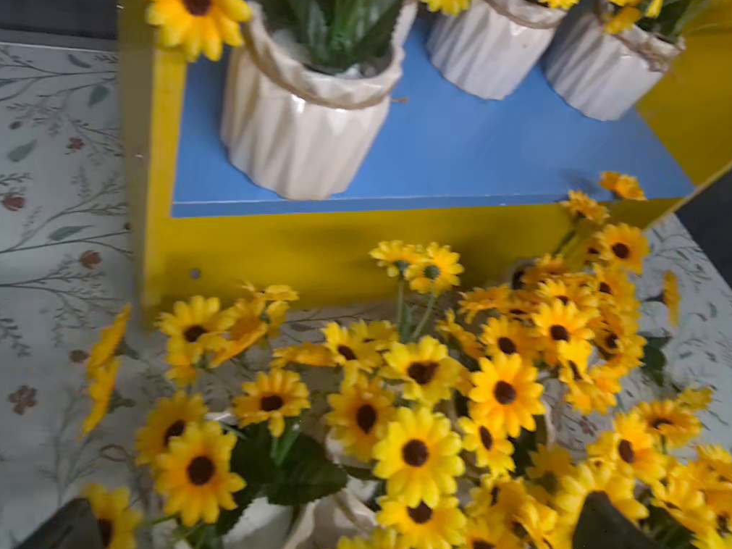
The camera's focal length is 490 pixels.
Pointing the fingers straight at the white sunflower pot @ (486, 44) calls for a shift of 12 cm right and 5 cm up.
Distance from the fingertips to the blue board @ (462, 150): 32 cm.
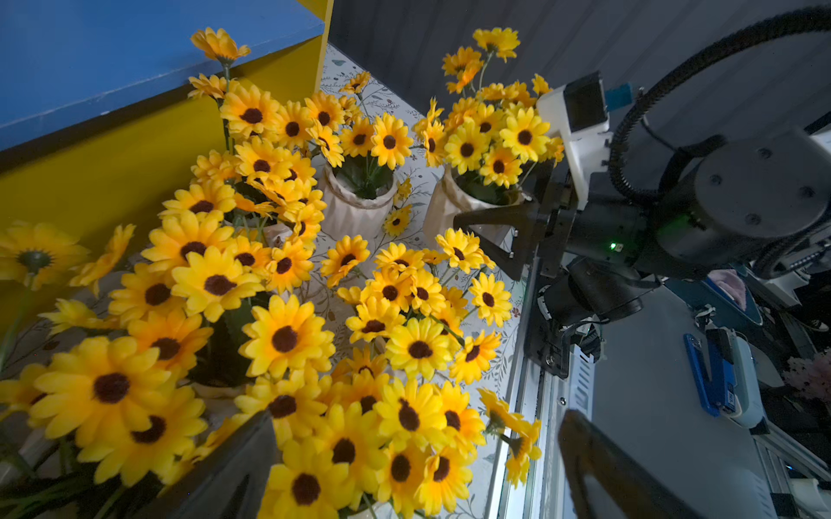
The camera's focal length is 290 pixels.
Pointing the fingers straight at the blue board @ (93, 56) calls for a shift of 21 cm left and 11 cm up.
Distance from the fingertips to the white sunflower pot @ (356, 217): 26 cm.
